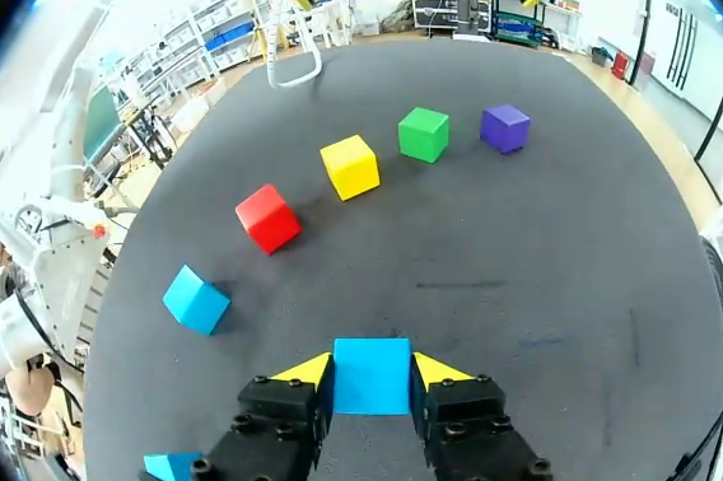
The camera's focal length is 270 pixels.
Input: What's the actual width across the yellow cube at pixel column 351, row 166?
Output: 3.2 cm
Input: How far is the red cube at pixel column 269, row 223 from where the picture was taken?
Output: 15.8 cm
